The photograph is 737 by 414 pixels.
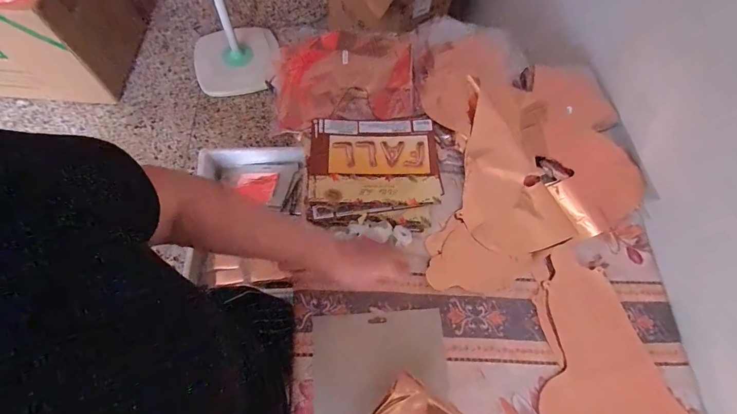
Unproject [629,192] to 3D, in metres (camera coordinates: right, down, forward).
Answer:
(0.464, -0.025, 0.622)

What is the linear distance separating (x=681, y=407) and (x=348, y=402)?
0.47 metres

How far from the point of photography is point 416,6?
3.918 feet

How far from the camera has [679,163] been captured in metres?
0.65

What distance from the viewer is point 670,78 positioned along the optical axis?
621mm

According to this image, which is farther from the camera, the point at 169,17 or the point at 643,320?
the point at 169,17

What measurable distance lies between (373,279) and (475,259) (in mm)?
170

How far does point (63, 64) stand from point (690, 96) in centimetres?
171.5

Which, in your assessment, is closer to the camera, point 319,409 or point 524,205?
point 319,409

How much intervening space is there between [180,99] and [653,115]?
1.50 metres

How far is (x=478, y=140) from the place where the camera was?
620 mm

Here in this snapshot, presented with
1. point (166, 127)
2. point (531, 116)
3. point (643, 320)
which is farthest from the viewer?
point (166, 127)

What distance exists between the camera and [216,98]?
4.659 ft

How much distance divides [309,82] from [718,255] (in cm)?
81.4

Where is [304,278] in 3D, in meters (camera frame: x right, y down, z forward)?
(-0.099, 0.110, 0.541)

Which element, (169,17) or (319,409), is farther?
(169,17)

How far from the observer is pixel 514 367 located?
0.51 meters

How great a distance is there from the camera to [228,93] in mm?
1426

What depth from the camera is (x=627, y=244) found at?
595 mm

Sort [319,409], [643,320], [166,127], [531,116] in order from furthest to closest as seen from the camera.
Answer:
[166,127] → [531,116] → [643,320] → [319,409]

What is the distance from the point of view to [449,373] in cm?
50.2

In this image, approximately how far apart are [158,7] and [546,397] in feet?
5.88

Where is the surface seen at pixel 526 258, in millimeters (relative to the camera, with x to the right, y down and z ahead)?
(257, 84, 571)
